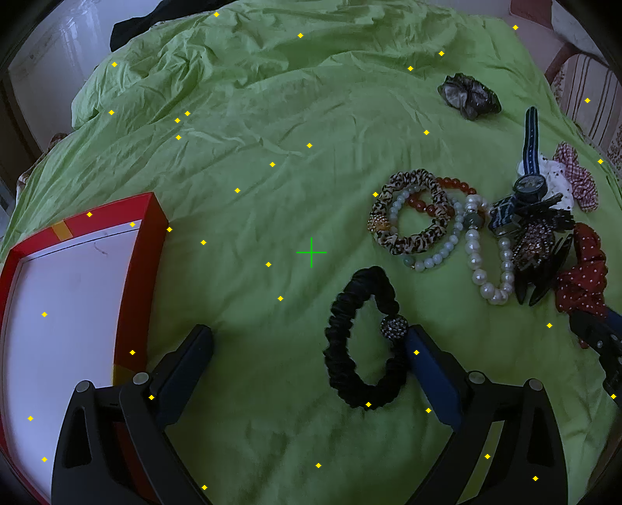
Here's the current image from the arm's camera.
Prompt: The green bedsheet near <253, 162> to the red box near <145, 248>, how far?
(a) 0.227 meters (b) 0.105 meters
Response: b

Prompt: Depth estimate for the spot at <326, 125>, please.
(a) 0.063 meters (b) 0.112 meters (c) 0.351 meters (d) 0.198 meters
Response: d

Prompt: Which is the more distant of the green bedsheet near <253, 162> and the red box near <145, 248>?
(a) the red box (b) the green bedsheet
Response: b

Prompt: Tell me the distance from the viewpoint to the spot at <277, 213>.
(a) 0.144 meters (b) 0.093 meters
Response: a

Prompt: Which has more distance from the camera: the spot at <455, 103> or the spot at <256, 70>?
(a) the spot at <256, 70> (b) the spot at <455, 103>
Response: a

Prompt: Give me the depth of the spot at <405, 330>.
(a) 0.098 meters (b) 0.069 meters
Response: a

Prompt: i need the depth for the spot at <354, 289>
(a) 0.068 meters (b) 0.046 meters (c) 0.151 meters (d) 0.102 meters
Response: d

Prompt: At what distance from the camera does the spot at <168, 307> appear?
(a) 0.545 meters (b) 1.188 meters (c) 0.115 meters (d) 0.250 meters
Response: c

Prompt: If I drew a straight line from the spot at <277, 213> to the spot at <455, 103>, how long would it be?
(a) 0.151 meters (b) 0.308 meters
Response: b

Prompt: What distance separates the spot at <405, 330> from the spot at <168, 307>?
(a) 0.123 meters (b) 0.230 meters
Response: a

